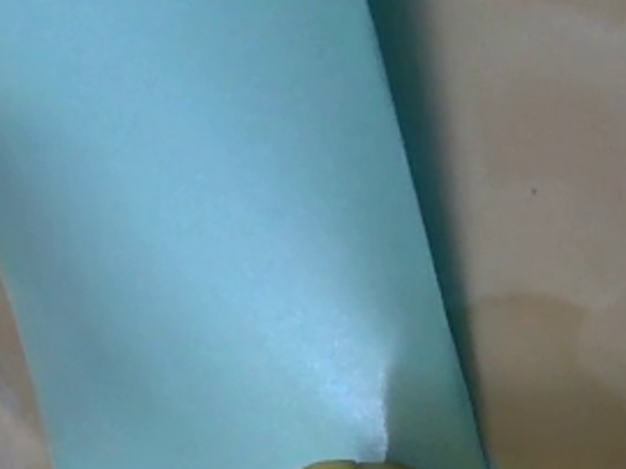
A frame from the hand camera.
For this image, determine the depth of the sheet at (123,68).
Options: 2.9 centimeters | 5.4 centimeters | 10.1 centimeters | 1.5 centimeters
10.1 centimeters
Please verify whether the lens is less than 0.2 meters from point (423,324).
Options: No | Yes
Yes
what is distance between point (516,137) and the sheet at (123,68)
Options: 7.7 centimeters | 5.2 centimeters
5.2 centimeters
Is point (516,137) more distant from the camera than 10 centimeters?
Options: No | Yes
No
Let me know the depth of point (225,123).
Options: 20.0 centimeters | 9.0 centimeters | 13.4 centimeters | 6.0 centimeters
9.0 centimeters
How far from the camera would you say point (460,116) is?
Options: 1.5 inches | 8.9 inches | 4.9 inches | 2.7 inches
2.7 inches
